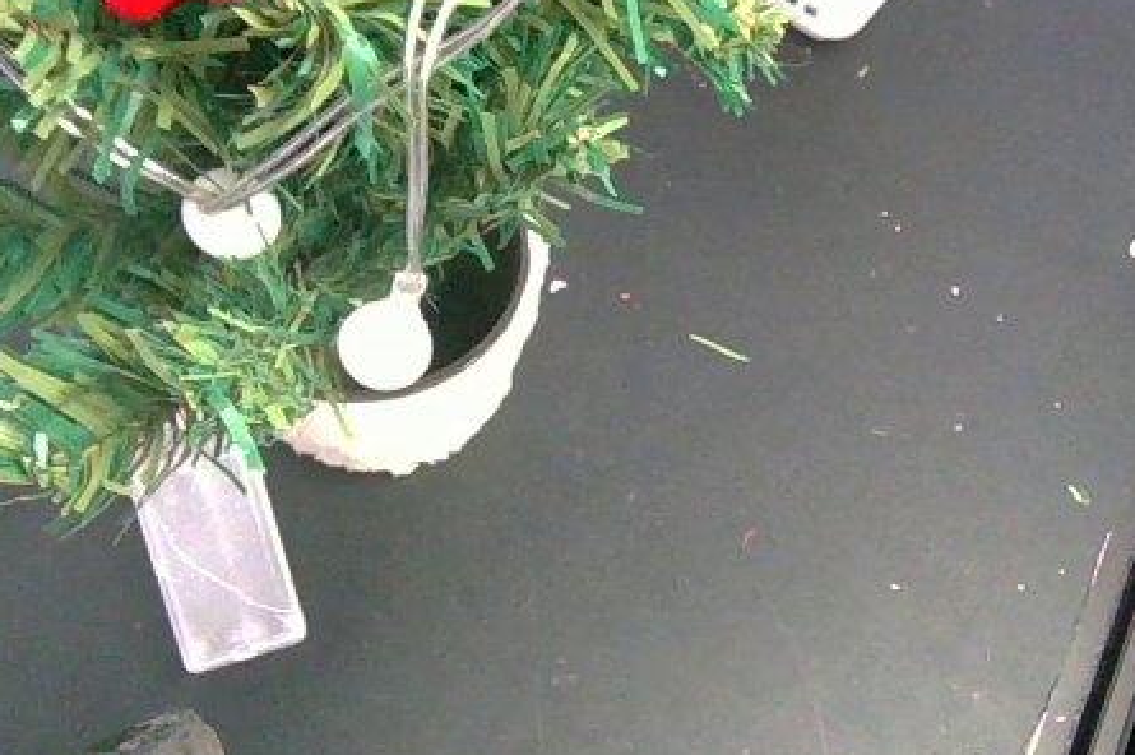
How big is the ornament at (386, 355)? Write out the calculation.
Physical size ≈ 1.6 cm
Endpoints: (379, 300), (391, 391)
Size in the image = sqrt((391 - 379)^2 + (391 - 300)^2) = 92 px
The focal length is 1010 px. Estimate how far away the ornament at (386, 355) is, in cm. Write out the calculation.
Distance = focal length * physical size / size in the image = 1010 * 1.6 / 92 = 17.6 cm
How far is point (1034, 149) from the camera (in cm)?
44.9
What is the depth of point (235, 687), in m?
0.293
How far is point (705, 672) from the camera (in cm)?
32.2
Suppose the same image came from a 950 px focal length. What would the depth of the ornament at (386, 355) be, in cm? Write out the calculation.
Distance = focal length * physical size / size in the image = 950 * 1.6 / 92 = 16.5 cm
